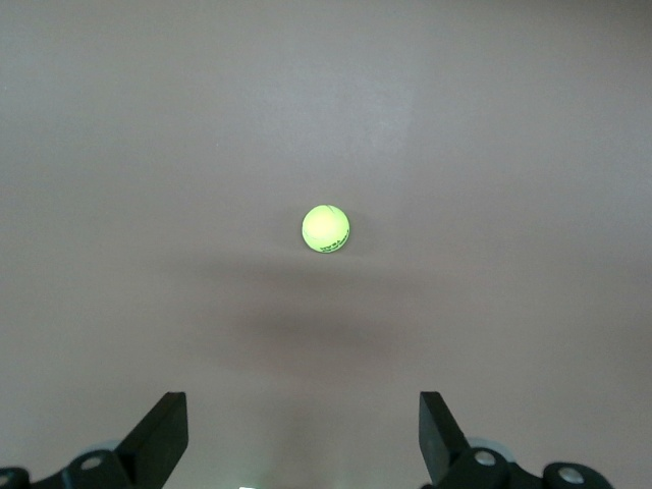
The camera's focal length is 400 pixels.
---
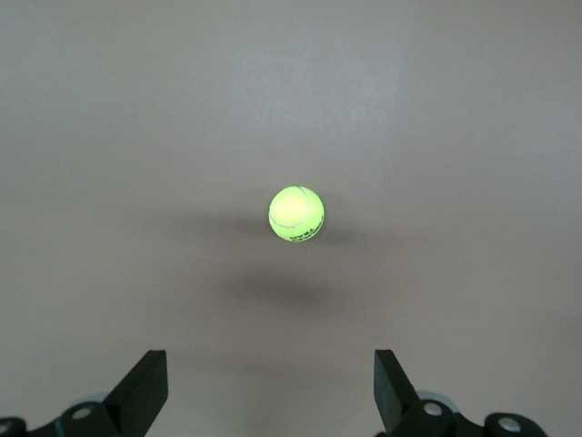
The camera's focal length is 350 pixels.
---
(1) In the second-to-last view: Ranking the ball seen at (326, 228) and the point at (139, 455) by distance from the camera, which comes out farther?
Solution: ball seen at (326, 228)
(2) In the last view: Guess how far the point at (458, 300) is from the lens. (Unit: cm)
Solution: 47.2
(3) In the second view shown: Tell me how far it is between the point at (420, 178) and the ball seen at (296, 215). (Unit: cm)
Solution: 16.9
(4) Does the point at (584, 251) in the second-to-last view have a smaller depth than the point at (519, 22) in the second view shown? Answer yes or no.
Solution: no
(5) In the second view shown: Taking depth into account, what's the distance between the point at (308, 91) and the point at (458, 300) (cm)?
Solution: 33.7
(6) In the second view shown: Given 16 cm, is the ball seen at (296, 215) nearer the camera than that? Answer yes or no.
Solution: no
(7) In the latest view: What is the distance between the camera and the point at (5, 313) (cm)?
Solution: 48.5
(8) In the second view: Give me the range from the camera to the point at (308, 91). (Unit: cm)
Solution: 42.4
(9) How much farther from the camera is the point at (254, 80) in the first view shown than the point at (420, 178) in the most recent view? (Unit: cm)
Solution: 10.9
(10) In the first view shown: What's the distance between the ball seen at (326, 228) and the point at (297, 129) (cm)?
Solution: 15.1
